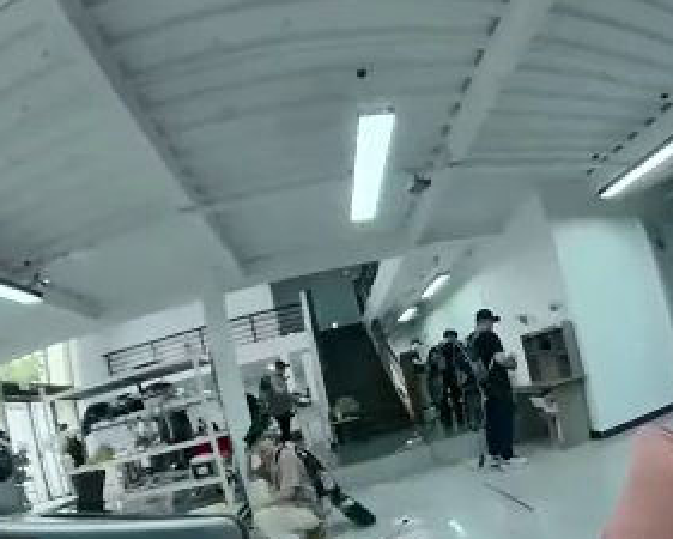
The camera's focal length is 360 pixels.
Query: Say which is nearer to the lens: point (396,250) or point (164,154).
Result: Between point (164,154) and point (396,250), the nearer to the camera turns out to be point (164,154).
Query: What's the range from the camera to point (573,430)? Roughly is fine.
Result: The z-distance from the camera to point (573,430) is 2.9 meters.
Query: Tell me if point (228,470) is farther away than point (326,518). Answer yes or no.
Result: yes
